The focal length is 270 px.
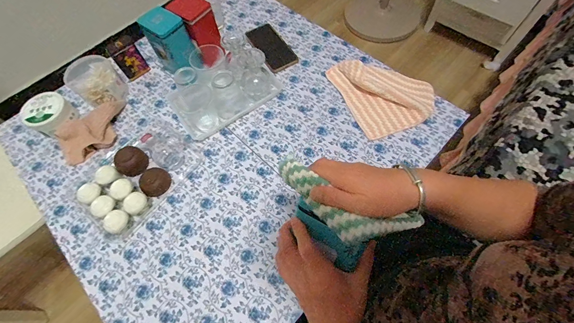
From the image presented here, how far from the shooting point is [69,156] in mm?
605

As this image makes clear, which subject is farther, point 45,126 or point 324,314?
point 45,126

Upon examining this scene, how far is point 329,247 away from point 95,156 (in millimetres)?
571

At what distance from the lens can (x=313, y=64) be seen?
70.6 centimetres

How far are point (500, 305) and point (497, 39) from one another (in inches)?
63.80

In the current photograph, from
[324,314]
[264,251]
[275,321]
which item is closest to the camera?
[324,314]

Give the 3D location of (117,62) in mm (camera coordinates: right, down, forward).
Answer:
(-402, -236, 651)

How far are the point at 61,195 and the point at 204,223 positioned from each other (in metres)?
0.317

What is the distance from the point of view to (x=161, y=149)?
60.2cm

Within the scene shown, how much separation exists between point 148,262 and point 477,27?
5.631ft

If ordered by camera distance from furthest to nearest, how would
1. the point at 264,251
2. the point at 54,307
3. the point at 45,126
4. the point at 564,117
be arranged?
the point at 54,307 > the point at 564,117 > the point at 45,126 > the point at 264,251

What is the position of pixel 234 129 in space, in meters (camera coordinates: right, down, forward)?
(-0.118, -0.072, 0.623)

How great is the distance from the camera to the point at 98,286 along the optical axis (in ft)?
1.590

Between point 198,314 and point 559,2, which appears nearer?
point 198,314

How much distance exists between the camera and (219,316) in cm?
45.4

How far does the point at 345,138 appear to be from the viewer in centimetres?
60.1

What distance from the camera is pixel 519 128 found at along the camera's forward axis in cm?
67.3

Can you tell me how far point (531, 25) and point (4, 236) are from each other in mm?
2206

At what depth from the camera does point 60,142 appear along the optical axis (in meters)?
0.626

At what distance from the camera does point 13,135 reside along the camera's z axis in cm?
64.9

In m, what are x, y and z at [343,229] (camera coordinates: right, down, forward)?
(0.055, 0.066, 0.265)

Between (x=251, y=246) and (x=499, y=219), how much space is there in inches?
14.72

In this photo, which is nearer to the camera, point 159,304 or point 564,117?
point 159,304
